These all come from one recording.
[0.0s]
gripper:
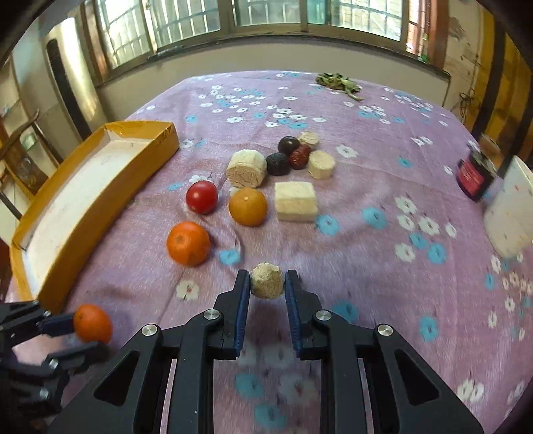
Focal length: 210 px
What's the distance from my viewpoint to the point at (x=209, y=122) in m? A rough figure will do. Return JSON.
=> {"estimate_m": 0.30}
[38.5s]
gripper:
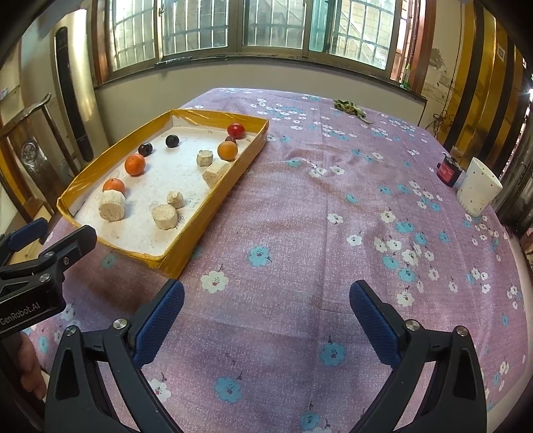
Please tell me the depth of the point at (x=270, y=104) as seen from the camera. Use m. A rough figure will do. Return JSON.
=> {"estimate_m": 0.51}
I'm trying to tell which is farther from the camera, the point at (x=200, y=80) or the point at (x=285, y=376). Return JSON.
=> {"estimate": "point at (x=200, y=80)"}
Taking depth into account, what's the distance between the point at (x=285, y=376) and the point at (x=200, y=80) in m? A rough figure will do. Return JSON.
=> {"estimate_m": 1.58}
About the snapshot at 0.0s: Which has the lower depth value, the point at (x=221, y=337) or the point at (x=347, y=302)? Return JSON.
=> {"estimate": "point at (x=221, y=337)"}
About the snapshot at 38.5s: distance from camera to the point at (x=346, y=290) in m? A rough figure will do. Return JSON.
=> {"estimate_m": 0.18}
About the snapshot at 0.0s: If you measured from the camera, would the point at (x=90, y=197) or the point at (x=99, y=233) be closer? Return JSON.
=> {"estimate": "point at (x=99, y=233)"}
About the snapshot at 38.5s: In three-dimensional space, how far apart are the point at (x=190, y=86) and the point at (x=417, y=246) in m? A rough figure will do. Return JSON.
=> {"estimate_m": 1.58}
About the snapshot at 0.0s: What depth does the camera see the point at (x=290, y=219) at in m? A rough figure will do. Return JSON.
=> {"estimate_m": 0.17}
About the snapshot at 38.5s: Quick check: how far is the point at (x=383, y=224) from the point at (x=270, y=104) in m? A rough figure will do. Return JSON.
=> {"estimate_m": 0.46}
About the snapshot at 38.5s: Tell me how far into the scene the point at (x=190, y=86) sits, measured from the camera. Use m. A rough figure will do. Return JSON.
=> {"estimate_m": 1.17}
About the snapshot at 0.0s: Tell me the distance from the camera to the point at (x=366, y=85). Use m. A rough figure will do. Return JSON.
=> {"estimate_m": 0.40}
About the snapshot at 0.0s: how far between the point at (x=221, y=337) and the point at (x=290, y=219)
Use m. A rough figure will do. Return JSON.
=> {"estimate_m": 0.12}
